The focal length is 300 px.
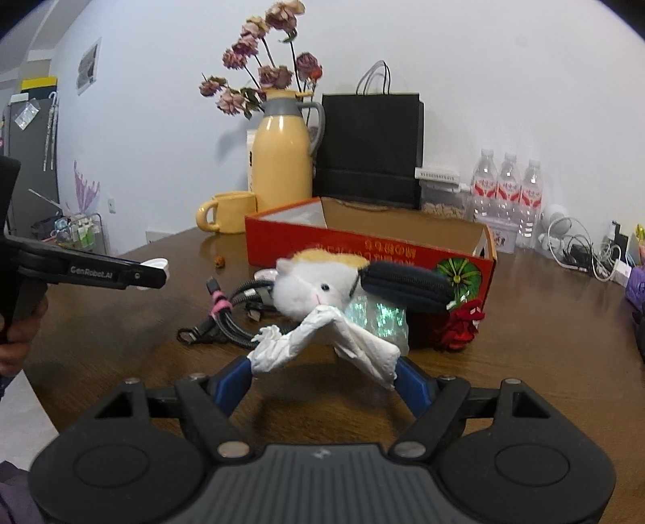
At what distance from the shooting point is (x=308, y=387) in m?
0.21

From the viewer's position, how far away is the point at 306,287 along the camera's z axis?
228 millimetres

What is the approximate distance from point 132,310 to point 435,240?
1.602 feet

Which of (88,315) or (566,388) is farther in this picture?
(88,315)

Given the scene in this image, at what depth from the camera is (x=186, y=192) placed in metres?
1.07

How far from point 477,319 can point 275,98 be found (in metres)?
0.60

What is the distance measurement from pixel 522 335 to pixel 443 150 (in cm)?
56.8

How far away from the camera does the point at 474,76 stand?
21.33 inches

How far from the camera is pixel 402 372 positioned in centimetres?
12.6

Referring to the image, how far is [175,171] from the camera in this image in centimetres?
106.1

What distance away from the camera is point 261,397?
20.0 centimetres

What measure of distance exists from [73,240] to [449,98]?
6.339 feet

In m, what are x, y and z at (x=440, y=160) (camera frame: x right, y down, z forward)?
(0.300, -0.333, 0.677)

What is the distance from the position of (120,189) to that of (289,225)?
1450 millimetres

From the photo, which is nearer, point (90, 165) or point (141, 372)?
point (141, 372)

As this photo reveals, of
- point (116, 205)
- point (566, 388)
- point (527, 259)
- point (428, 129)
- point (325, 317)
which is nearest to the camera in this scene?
point (325, 317)

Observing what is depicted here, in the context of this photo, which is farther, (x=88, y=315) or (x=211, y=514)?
(x=88, y=315)

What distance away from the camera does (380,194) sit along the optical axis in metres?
0.67

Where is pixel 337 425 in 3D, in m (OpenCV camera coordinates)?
(0.009, 0.087, 0.179)

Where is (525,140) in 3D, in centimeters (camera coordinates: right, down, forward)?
(50.4, -37.6, 55.4)

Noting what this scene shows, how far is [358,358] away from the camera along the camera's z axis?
144 mm

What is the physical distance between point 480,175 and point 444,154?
0.360 ft

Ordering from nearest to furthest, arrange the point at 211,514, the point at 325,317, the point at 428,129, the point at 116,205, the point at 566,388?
the point at 211,514 < the point at 325,317 < the point at 566,388 < the point at 428,129 < the point at 116,205
